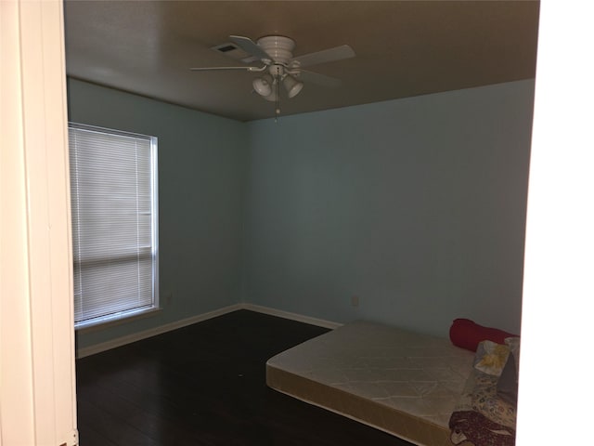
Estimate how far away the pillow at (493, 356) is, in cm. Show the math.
Edge pixels: (495, 342), (485, 374)
True size ~ 23.7 cm
Size in pixels = sqrt((495 - 485)**2 + (374 - 342)**2) = 34 px
Focal length ~ 400 px
Depth = focal length * true size / size in pixels = 400 * 23.7 / 34 = 278.8 cm
